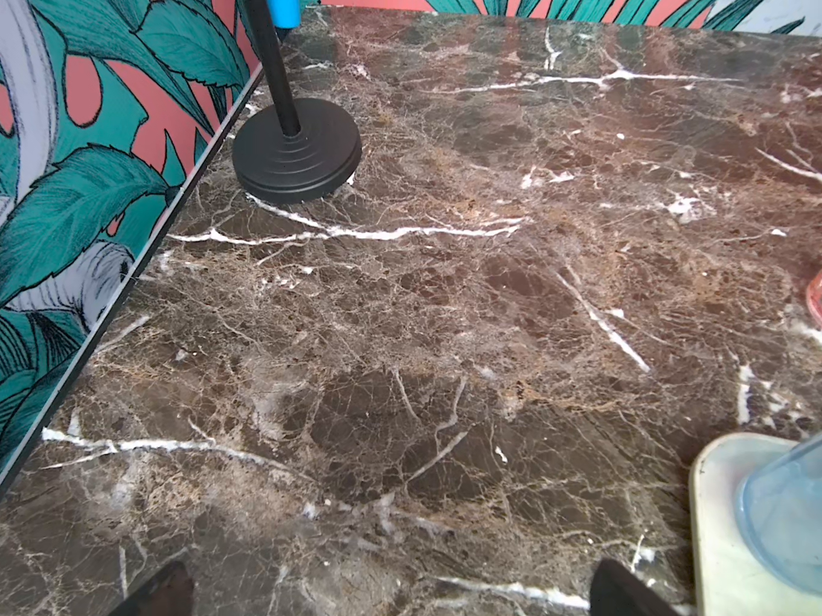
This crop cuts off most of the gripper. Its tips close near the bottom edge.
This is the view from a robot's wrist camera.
Operator: so is the black stand at [296, 154] left of the tool tip or what
Robot: Yes
Operator: gripper cam: up or down to line up with the black stand at [296, 154]?
Robot: Up
Operator: What's the along-axis gap between the gripper tips and the black stand at [296, 154], in millimetres?
Robot: About 313 mm
